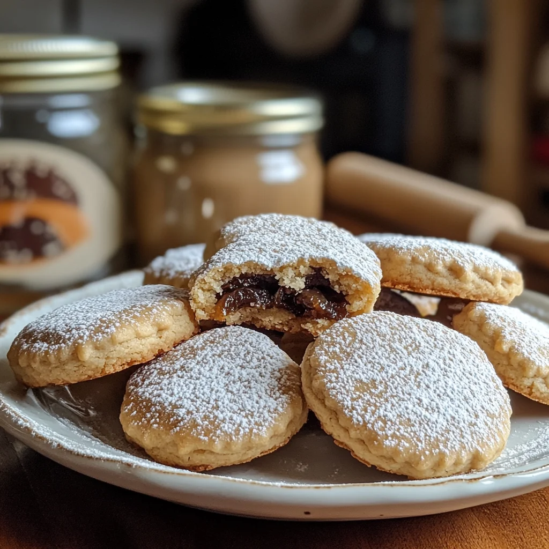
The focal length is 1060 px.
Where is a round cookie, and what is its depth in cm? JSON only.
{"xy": [407, 395], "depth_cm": 32.0}
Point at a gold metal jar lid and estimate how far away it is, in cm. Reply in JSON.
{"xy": [229, 110], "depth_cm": 47.4}
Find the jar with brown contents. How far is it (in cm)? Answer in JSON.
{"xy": [222, 158], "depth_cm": 48.3}
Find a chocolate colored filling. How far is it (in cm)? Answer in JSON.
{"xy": [282, 297], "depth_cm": 37.6}
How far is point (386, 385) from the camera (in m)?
0.32
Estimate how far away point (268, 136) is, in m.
0.48
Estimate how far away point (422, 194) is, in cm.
58.4
